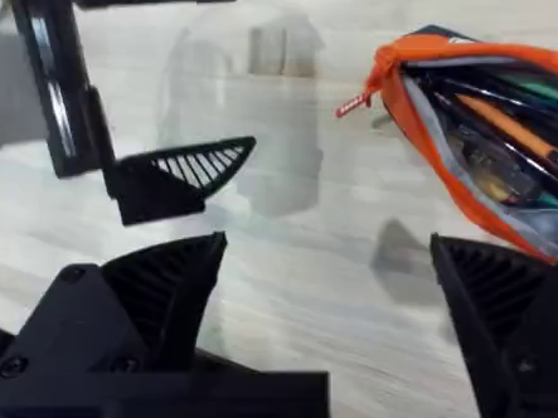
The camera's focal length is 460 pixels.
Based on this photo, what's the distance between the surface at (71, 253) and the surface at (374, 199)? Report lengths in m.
About 0.391 metres
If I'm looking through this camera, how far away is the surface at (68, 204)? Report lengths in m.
About 0.592 metres
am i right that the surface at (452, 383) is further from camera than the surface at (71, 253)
No
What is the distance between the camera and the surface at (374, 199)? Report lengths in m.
About 0.401 metres
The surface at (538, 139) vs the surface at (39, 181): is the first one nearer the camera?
Yes
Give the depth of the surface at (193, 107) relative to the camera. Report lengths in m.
About 0.498 metres
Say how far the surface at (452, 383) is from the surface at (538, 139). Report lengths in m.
About 0.207 metres
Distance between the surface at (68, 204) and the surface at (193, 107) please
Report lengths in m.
About 0.217 metres
